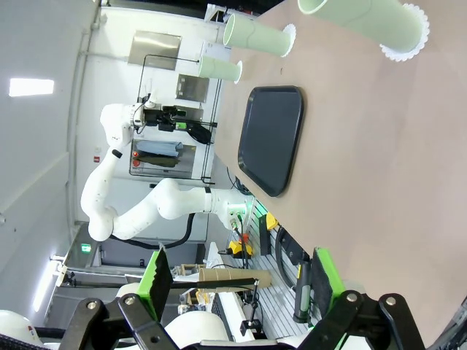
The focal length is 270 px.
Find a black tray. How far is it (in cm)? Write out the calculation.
Position in the image: (274, 107)
Endpoints: (259, 186), (279, 86)
Apparent size = √((279 − 259)² + (186 − 86)²) = 102 px
Physical size ≈ 26.5 cm
Distance = focal length × physical size / apparent size = 270 × 26.5 / 102 = 70.1 cm
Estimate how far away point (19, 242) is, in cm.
201.7
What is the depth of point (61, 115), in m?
3.114
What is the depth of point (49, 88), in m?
2.527
